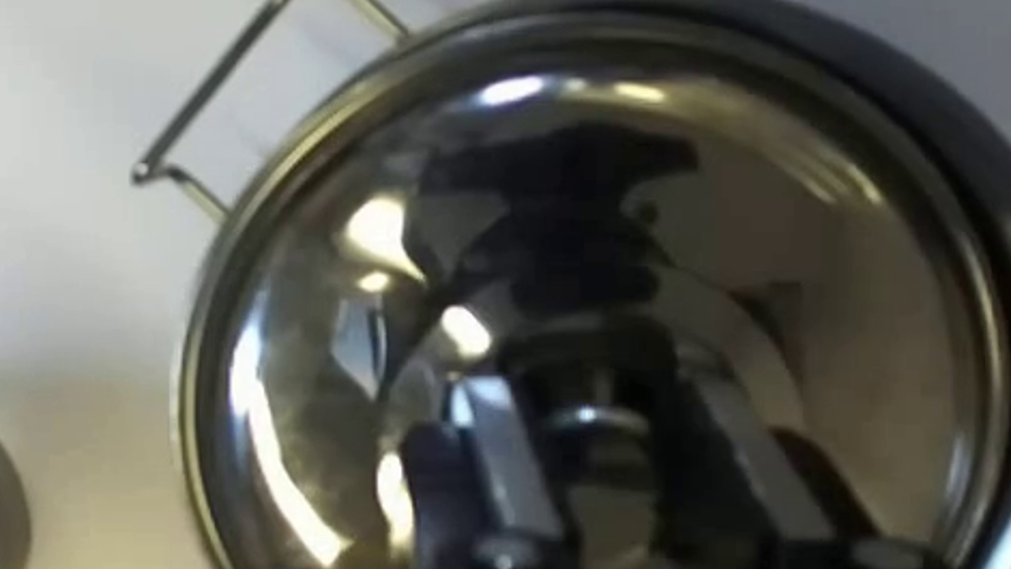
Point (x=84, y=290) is 0.00 m above the table.
